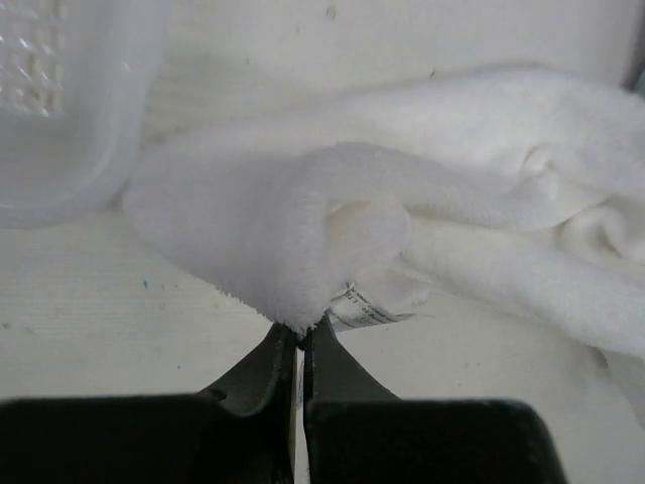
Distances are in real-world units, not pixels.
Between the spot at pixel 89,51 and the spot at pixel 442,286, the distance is 0.267 metres.
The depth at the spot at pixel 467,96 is 0.302 metres.
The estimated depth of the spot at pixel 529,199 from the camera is 0.319 metres.
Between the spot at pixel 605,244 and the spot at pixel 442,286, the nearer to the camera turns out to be the spot at pixel 442,286.
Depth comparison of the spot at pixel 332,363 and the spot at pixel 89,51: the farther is the spot at pixel 89,51.
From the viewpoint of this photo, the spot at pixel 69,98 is 0.216 metres away.
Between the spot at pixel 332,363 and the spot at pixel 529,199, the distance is 0.288 metres.
